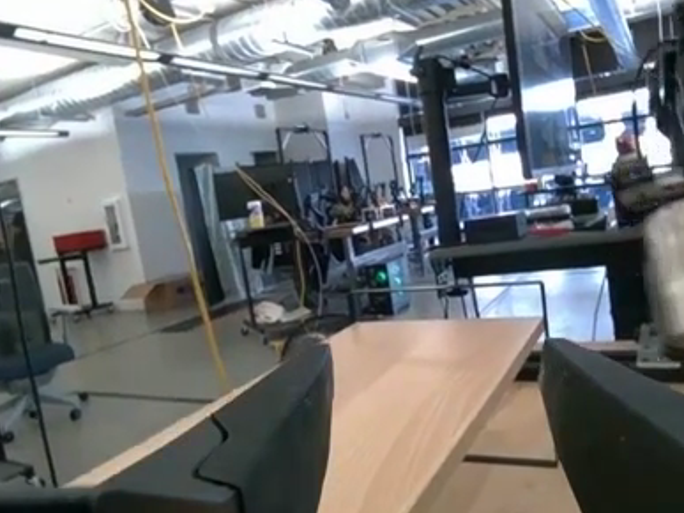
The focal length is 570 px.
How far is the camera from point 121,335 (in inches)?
214.70

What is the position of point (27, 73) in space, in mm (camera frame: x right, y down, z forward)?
(-2873, -1675, 5410)

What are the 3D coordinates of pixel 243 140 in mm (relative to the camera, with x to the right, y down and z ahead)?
(-949, -1120, 5625)

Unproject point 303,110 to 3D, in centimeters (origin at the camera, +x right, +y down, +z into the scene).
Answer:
(-36.9, -141.3, 559.9)

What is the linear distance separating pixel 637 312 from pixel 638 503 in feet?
3.486

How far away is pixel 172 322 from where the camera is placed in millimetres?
5717

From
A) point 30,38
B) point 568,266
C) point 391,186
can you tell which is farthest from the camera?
point 391,186

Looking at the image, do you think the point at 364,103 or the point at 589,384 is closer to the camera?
the point at 589,384

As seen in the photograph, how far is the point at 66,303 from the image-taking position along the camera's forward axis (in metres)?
5.881

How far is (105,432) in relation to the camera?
3313 millimetres

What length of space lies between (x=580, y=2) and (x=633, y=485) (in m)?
5.057

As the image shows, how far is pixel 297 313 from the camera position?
4908 millimetres

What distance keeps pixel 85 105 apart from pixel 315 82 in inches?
86.34

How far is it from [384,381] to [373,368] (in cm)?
3.3

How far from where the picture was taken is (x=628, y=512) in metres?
0.073

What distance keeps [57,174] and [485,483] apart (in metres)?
6.139

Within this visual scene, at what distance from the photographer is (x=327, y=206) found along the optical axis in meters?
5.047

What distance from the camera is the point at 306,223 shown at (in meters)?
4.934

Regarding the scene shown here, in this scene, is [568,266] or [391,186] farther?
[391,186]

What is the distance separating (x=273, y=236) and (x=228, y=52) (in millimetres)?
1664

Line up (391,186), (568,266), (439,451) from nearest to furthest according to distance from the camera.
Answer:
(439,451) < (568,266) < (391,186)

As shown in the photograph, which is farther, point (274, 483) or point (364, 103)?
point (364, 103)

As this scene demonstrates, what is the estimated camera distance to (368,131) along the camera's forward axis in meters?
5.373
